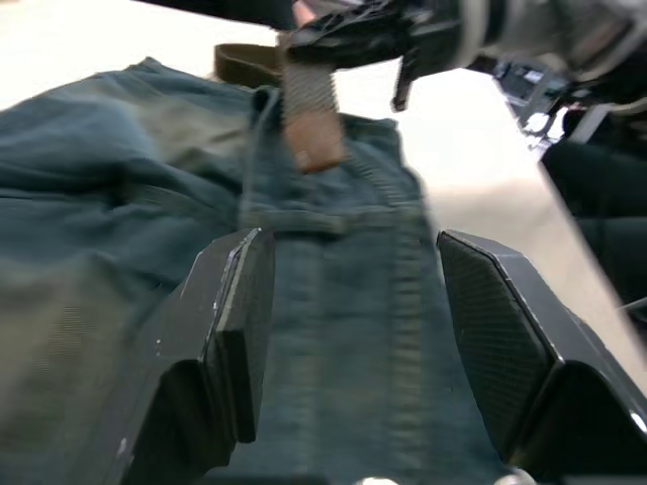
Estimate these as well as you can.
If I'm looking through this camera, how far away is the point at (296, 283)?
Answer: Around 22.6 centimetres.
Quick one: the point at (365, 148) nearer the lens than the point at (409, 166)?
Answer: yes
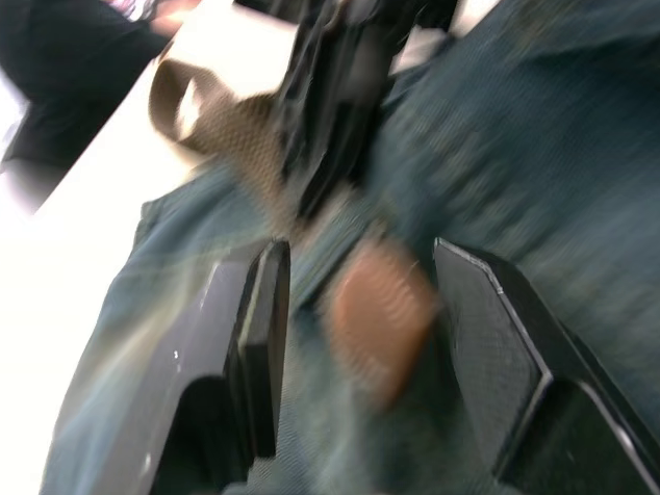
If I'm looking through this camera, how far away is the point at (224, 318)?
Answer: Around 6.4 centimetres.
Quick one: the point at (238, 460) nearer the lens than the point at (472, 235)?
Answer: yes
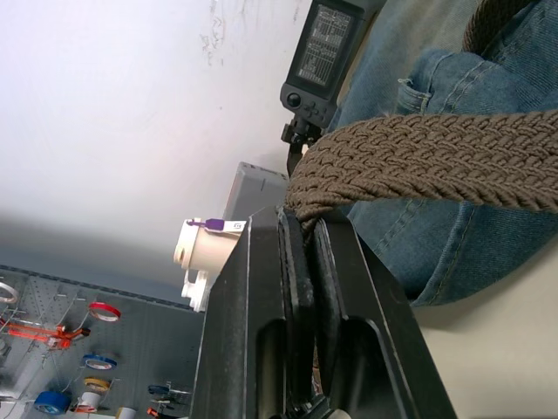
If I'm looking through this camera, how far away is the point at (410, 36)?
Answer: Around 32.2 centimetres.
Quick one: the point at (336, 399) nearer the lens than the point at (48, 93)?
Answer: yes
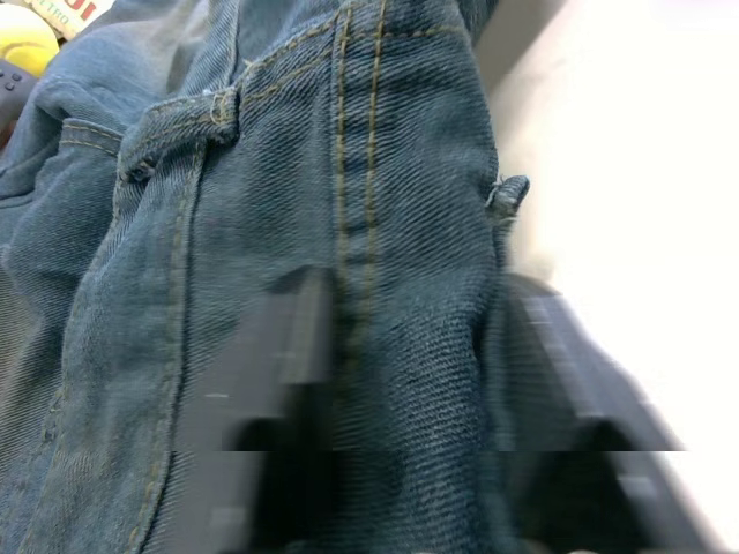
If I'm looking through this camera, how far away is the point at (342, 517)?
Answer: Around 7.6 centimetres.
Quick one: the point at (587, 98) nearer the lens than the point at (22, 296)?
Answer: yes
